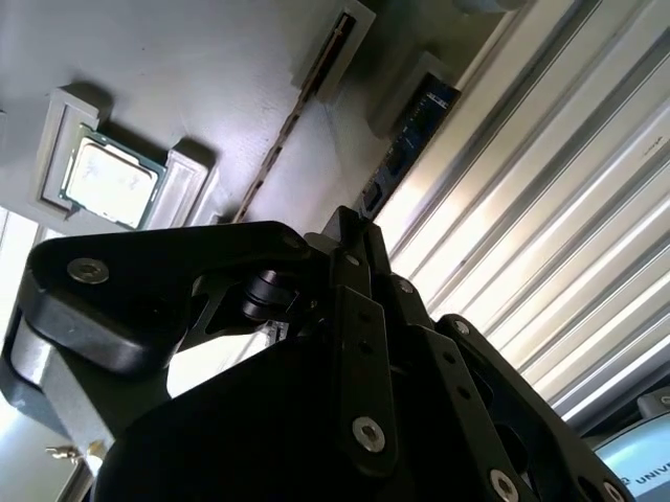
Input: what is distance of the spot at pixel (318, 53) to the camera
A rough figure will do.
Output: I'd estimate 16 centimeters.
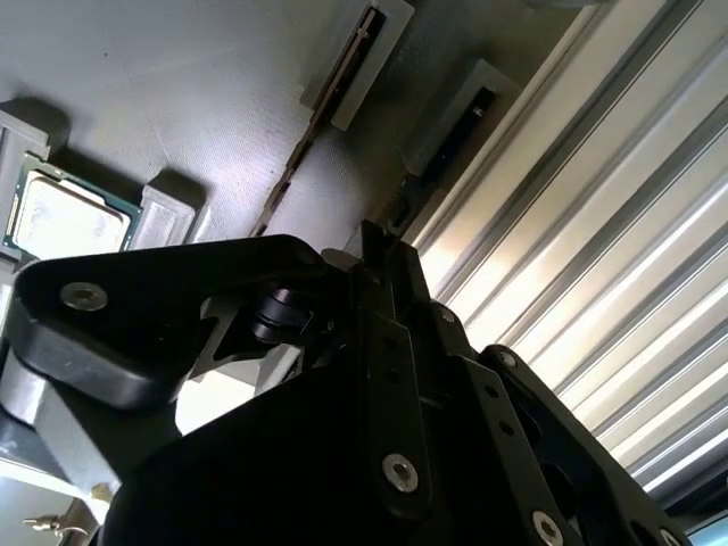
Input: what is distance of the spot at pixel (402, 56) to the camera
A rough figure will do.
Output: I'd estimate 14 centimeters.
